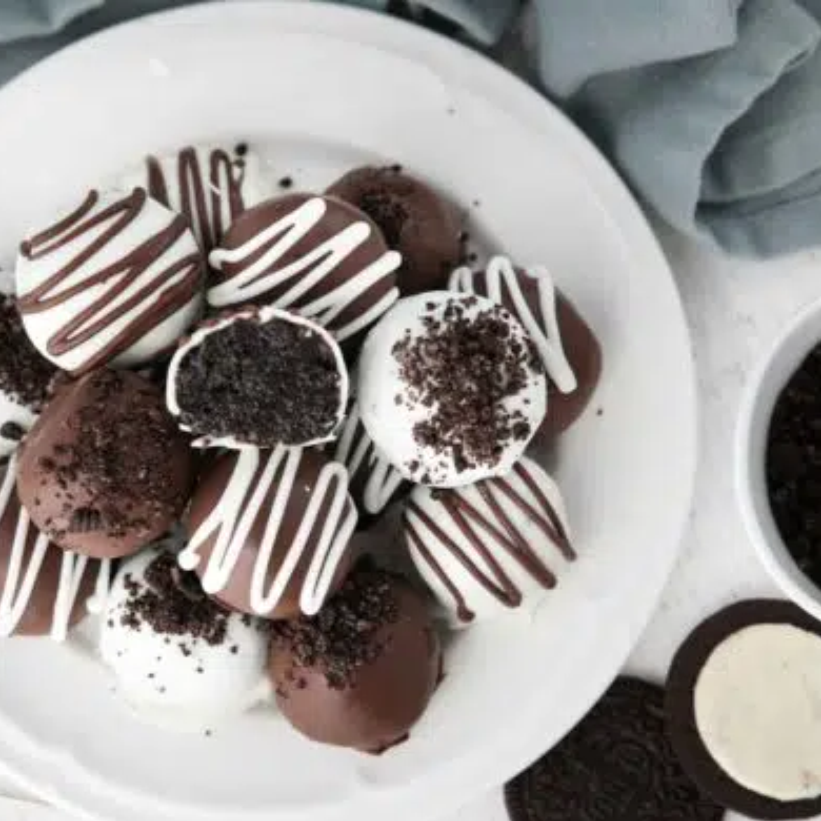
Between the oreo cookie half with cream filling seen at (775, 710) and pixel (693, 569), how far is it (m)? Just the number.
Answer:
0.034
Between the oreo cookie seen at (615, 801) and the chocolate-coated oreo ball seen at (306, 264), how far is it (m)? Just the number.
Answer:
0.136
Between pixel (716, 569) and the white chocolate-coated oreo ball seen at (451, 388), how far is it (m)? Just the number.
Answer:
0.091
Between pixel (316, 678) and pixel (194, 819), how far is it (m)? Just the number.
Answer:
0.050
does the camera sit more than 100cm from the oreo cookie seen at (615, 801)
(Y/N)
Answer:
N.
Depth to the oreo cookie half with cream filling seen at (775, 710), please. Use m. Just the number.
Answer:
0.467
